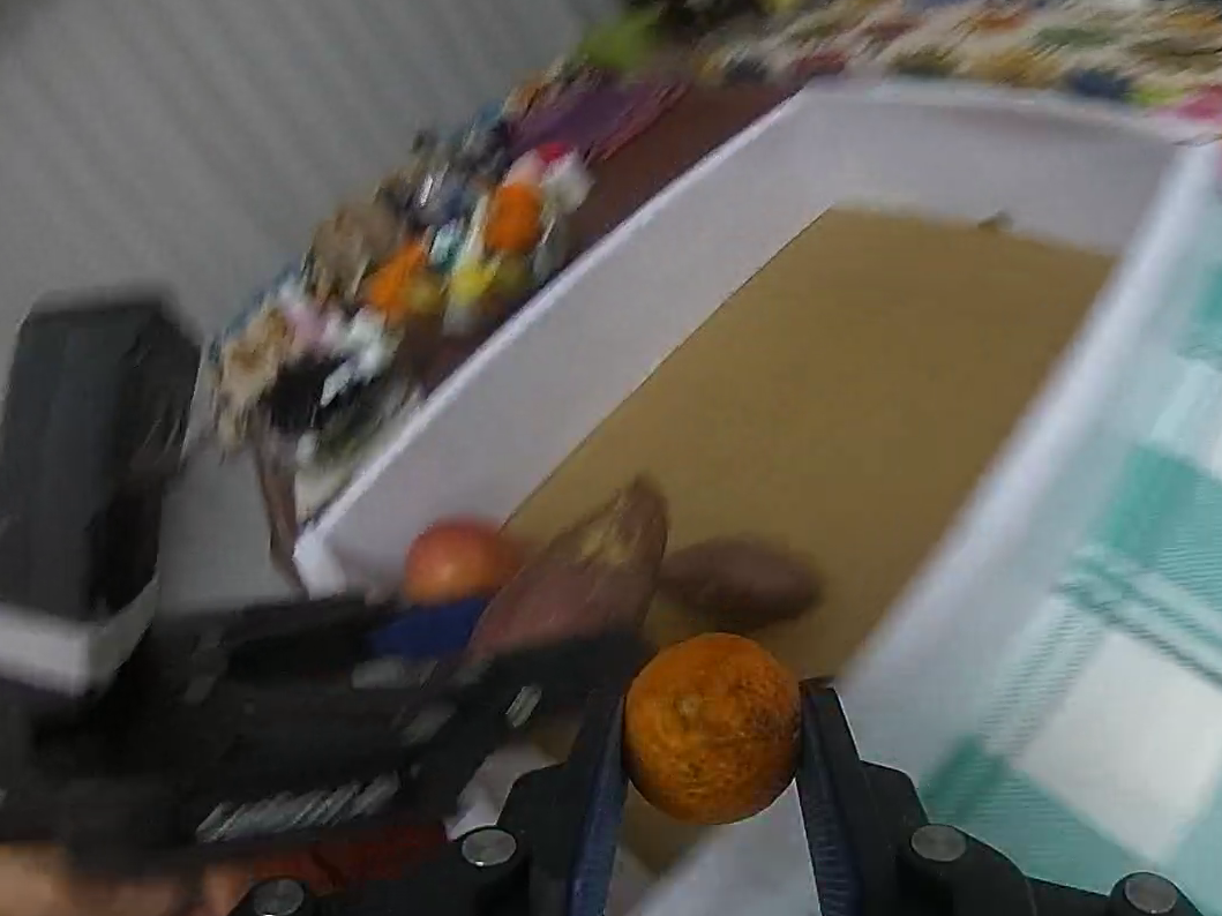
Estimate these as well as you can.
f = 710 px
required jaw opening for the mandarin located at column 712, row 729: 28 mm
